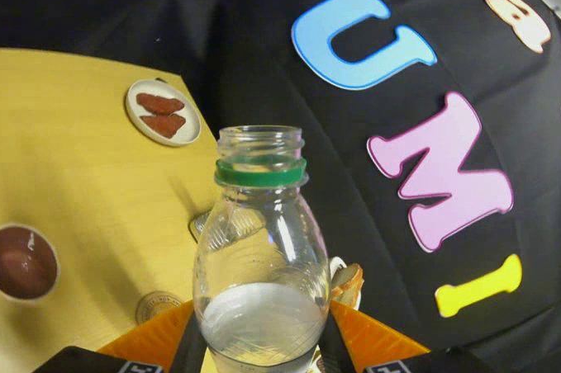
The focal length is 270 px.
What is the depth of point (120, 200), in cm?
41.9
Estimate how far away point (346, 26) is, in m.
0.55
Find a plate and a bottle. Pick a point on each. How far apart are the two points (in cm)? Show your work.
Plate: pixel (147, 86), depth ≈ 59.7 cm
Bottle: pixel (261, 266), depth ≈ 9.5 cm
Offset in the image plane ≈ 46.0 cm
Depth offset = 59.7 - 9.5 = 50.2 cm
Total distance = √(offset in the image plane² + depth offset²) = √(46.0² + 50.2²) = 68.1 cm
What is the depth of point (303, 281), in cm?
9.7
